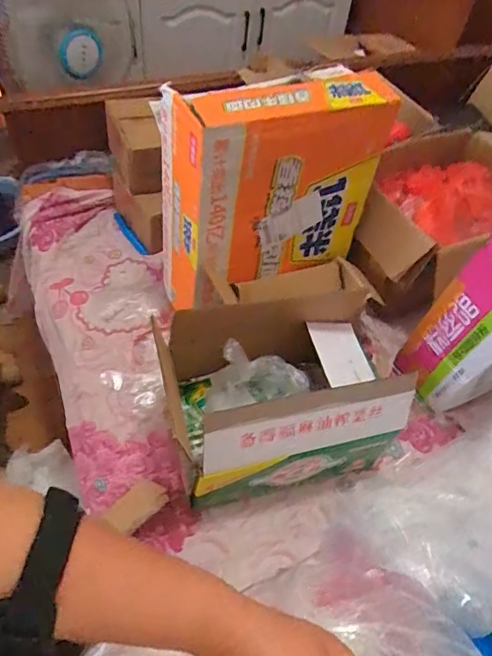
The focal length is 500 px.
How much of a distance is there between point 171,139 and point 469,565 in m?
0.841

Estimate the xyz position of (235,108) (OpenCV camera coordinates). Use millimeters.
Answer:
(-15, -316, 722)

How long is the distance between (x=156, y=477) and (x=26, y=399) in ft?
2.400

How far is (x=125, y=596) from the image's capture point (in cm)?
30.3

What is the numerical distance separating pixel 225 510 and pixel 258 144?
57.4 centimetres

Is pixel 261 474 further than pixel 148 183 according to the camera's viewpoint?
No

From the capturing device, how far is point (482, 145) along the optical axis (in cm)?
110.8

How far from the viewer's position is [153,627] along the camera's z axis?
30.5cm

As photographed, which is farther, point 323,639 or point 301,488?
point 301,488

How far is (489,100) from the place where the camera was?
144.9 centimetres

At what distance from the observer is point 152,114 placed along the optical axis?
1.059 m

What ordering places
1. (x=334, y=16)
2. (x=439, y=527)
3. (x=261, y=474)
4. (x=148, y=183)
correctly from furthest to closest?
(x=334, y=16) → (x=148, y=183) → (x=439, y=527) → (x=261, y=474)

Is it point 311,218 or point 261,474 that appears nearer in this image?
point 261,474

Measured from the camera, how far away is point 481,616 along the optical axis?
69.2cm

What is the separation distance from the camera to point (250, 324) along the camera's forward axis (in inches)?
31.83

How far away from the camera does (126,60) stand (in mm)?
1830

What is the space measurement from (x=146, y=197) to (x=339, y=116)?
494mm

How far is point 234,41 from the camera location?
189.3 cm

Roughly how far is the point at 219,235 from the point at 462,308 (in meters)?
0.418

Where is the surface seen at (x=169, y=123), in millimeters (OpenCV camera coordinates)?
(-118, -318, 775)

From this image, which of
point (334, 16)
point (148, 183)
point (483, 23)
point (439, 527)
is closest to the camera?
point (439, 527)

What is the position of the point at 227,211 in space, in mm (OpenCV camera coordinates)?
(-29, -189, 808)

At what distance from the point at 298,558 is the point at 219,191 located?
1.934 ft
